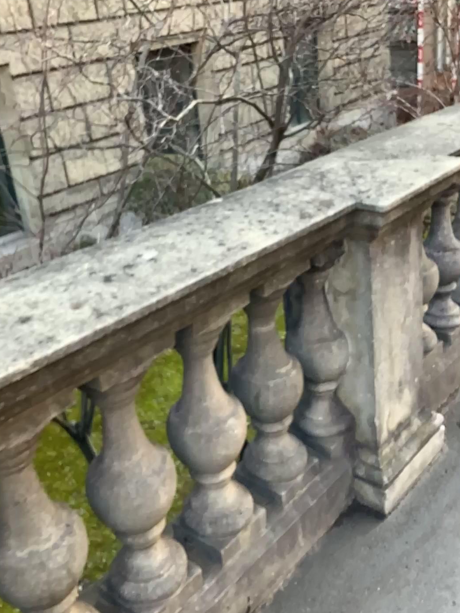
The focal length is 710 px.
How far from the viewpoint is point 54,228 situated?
7.73 ft

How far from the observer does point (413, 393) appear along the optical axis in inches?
93.2

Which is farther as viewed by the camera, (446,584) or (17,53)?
(17,53)

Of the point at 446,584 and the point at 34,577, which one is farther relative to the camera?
the point at 446,584

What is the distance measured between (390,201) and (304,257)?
0.89ft

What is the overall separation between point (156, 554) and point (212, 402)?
364 mm

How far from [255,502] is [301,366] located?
401mm

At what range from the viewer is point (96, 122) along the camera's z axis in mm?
2290

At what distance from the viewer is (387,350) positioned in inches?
85.0

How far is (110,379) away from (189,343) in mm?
270

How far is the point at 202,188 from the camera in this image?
2.43m

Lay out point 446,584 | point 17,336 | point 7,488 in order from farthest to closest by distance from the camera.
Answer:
point 446,584 → point 7,488 → point 17,336

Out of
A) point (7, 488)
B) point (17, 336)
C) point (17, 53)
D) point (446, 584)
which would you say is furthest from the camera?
point (17, 53)

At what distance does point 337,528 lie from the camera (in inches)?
86.5

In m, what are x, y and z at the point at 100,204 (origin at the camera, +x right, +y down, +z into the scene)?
(-0.41, -0.32, 2.26)

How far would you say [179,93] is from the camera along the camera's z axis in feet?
7.15

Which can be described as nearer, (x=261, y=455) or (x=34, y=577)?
(x=34, y=577)

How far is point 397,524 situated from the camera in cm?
220

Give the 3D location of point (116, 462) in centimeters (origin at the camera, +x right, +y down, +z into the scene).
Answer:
(-24, 33, 156)

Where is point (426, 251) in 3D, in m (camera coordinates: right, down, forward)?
(0.71, -0.20, 2.51)

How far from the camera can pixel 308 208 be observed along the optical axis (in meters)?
1.68

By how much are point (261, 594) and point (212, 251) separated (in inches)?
39.9

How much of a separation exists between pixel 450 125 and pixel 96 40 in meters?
1.27
